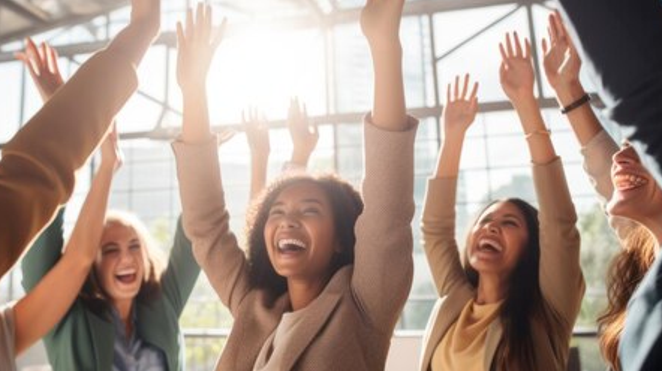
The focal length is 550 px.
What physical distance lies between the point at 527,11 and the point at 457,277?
5.10 metres

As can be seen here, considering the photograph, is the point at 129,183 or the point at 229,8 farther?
the point at 129,183

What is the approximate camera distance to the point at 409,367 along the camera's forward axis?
19.1 feet

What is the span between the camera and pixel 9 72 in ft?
25.2

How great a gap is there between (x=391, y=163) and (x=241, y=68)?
17.1 ft

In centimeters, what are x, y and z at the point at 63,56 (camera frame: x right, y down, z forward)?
(-344, -166, 702)

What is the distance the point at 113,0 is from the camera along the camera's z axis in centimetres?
447

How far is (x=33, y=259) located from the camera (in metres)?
1.66

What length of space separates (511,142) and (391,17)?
19.4ft

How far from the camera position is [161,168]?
8900 mm

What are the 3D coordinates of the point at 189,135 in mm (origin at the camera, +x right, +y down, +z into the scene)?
(-383, -135, 1481)

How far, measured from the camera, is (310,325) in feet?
3.97

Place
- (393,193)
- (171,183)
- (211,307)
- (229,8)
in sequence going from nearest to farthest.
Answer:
(393,193) < (229,8) < (171,183) < (211,307)

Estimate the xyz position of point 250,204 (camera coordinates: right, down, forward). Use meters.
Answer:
(-0.26, 0.06, 1.78)

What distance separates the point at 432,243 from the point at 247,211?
0.73 m

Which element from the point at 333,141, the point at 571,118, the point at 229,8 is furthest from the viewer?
the point at 333,141

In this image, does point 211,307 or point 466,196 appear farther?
point 211,307

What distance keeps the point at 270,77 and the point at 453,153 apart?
175 inches

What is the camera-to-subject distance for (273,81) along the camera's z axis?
6244 millimetres

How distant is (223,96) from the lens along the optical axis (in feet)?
20.8

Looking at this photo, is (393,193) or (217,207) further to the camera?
(217,207)

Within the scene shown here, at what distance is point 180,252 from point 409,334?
177 inches

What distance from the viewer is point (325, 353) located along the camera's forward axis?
1.17 m
